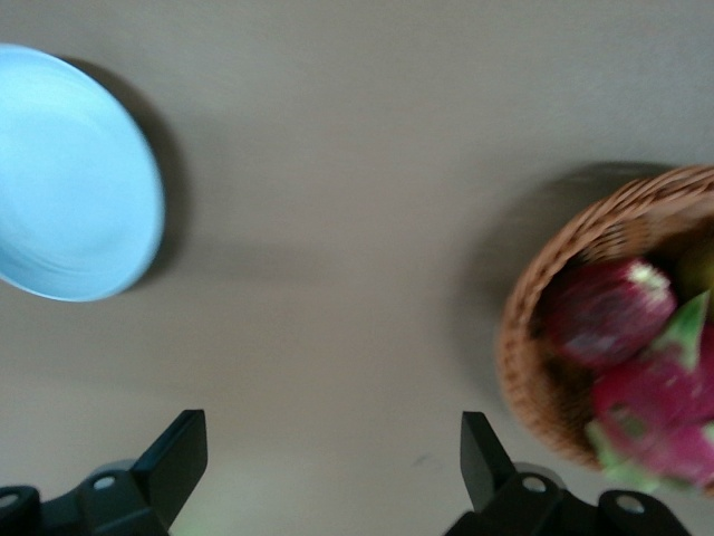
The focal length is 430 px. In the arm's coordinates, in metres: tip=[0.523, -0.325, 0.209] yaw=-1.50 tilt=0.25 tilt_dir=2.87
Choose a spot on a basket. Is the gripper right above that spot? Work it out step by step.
Basket: pixel (653, 218)
Spot straight below the gripper: (369, 266)
Gap right in the picture: about 0.211 m
Gap up in the picture: about 0.044 m
Picture right, in the arm's axes = (cos(yaw), sin(yaw)) = (cos(-1.50), sin(-1.50)) = (0.071, -0.997)
Picture up, in the arm's axes = (-sin(yaw), cos(yaw)) = (0.997, 0.071)
Move = gap right * picture right + gap up * picture up = 0.211 * (0.071, -0.997) + 0.044 * (0.997, 0.071) = (0.059, -0.207) m
Target = tip + move = (0.523, -0.325) + (0.059, -0.207) = (0.582, -0.532) m
Distance to move = sqrt(0.059^2 + (-0.207)^2) = 0.215 m
Lined up (within 0.02 m)? 0.215 >= 0.02, so no
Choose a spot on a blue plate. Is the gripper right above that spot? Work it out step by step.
Blue plate: pixel (80, 181)
Spot straight below the gripper: (369, 266)
Gap right in the picture: about -0.236 m
Gap up in the picture: about 0.073 m
Picture right, in the arm's axes = (cos(yaw), sin(yaw)) = (cos(-1.50), sin(-1.50)) = (0.071, -0.997)
Picture up, in the arm's axes = (-sin(yaw), cos(yaw)) = (0.997, 0.071)
Move = gap right * picture right + gap up * picture up = -0.236 * (0.071, -0.997) + 0.073 * (0.997, 0.071) = (0.056, 0.240) m
Target = tip + move = (0.523, -0.325) + (0.056, 0.240) = (0.579, -0.085) m
Distance to move = sqrt(0.056^2 + 0.240^2) = 0.246 m
Lined up (within 0.02 m)? 0.246 >= 0.02, so no
